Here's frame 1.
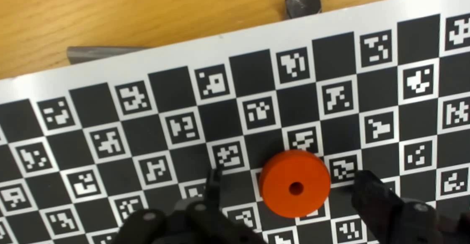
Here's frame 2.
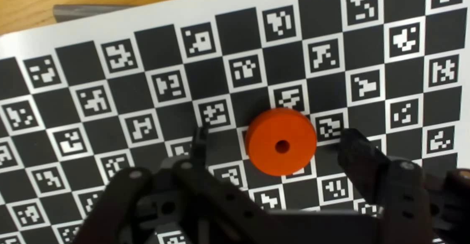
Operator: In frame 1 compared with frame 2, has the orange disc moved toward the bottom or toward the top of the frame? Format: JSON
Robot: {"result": "toward the bottom"}
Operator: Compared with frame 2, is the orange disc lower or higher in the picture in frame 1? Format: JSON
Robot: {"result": "lower"}
